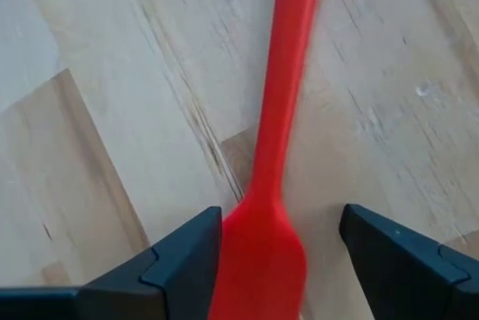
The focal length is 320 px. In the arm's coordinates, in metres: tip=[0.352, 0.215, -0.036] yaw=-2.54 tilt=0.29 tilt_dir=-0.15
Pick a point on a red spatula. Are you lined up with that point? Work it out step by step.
Red spatula: at (272, 172)
Going straight down, the gripper lands at: (290, 216)
Offset right in the picture ≈ -0.004 m
Offset up in the picture ≈ 0.016 m
Picture right, in the arm's axes = (cos(yaw), sin(yaw)) = (cos(-2.54), sin(-2.54)) = (-0.824, -0.566)
Picture up, in the arm's axes = (-sin(yaw), cos(yaw)) = (0.566, -0.824)
Move = offset right * picture right + offset up * picture up = -0.004 * (-0.824, -0.566) + 0.016 * (0.566, -0.824) = (0.012, -0.011) m
Goal = tip + move = (0.352, 0.215) + (0.012, -0.011) = (0.364, 0.204) m
Length of the move = sqrt(0.012^2 + (-0.011)^2) = 0.016 m
Lined up (within 0.02 m)? 0.016 < 0.02, so yes
